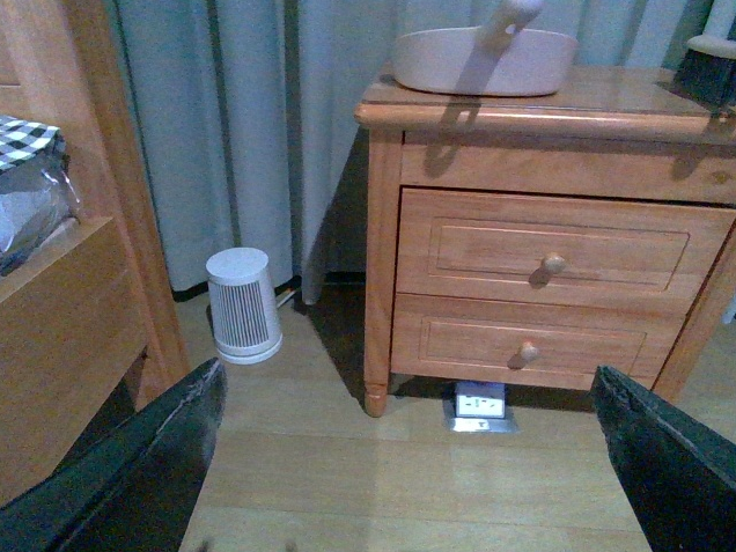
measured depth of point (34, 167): 427 millimeters.
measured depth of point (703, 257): 548 millimeters.
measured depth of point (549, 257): 567 millimeters.
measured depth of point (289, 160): 883 millimeters.
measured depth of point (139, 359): 596 millimeters.
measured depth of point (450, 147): 510 millimeters.
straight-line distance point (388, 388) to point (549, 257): 378 millimeters.
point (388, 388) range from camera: 811 millimeters.
